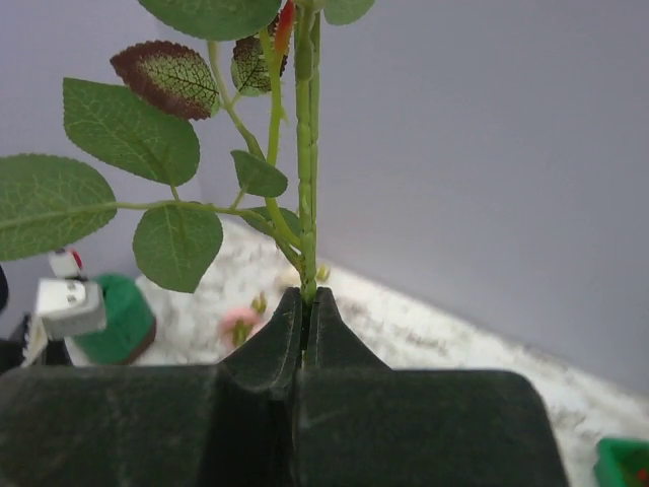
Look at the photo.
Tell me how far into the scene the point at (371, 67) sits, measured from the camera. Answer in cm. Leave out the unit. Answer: 52.8
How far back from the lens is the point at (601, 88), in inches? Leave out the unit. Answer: 16.2
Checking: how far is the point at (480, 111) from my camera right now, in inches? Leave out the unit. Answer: 19.2
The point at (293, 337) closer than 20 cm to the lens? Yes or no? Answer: Yes
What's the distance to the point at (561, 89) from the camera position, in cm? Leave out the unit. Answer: 43.0
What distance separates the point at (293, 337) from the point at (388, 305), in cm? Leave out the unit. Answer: 65.2
